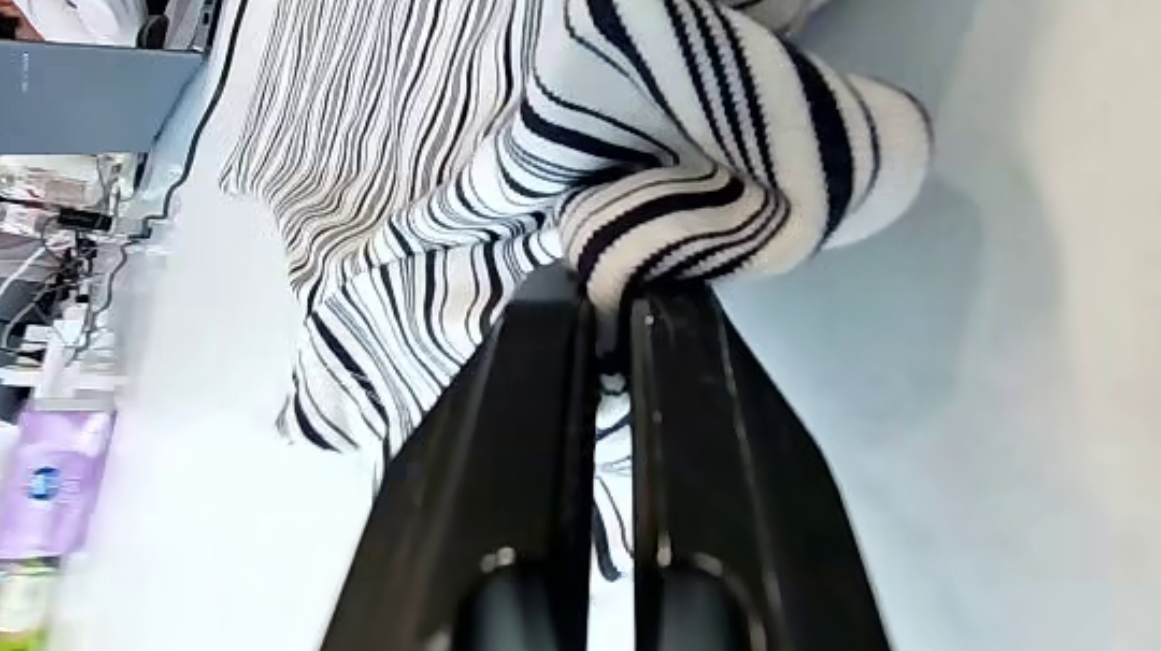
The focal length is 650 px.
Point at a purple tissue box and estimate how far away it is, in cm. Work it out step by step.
Pixel: (50, 493)
Opposite edges: (30, 558), (70, 413)
Size in pixels = sqrt((70 - 30)^2 + (558 - 413)^2) = 150 px
Physical size ≈ 12.6 cm
Depth = focal length * physical size / size in pixels = 650 * 12.6 / 150 = 54.6 cm
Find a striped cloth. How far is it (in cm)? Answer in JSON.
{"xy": [609, 9], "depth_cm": 7.7}
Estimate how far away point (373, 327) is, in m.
0.174
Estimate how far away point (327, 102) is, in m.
0.273
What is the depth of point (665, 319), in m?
0.072
